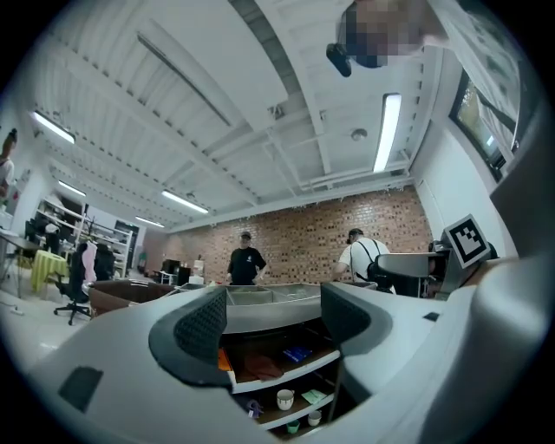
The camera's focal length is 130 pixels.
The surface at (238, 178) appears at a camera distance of 260 cm.
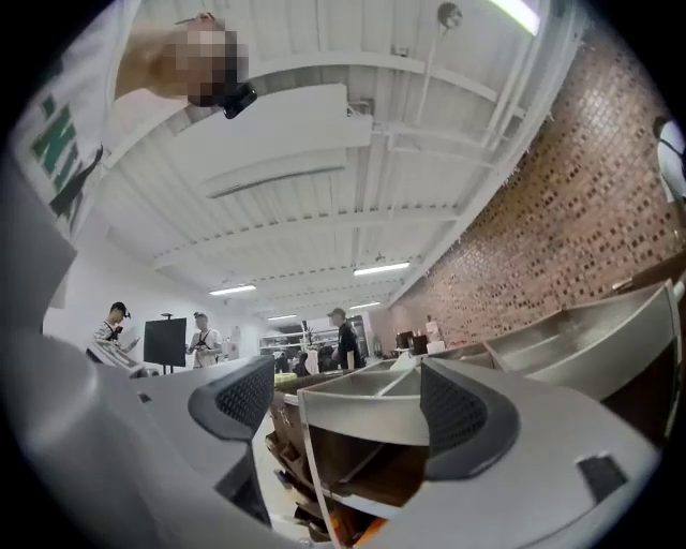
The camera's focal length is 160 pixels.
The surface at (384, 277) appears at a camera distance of 438 cm.
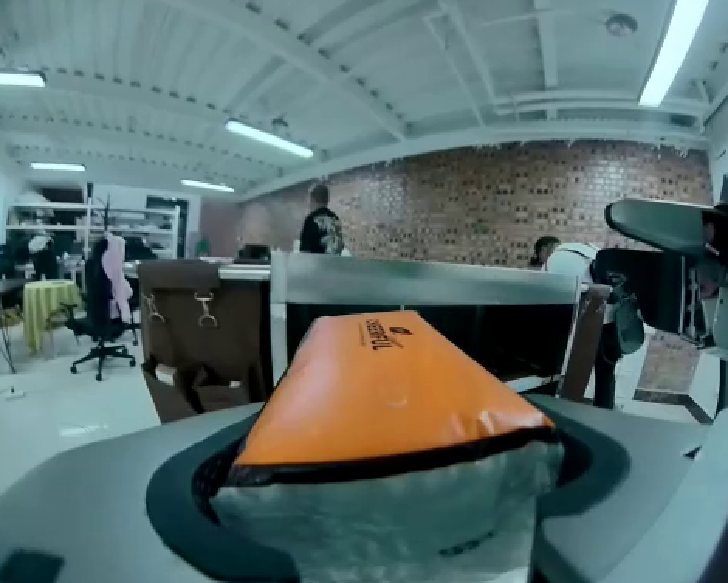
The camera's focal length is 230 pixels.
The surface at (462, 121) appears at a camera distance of 221 cm.
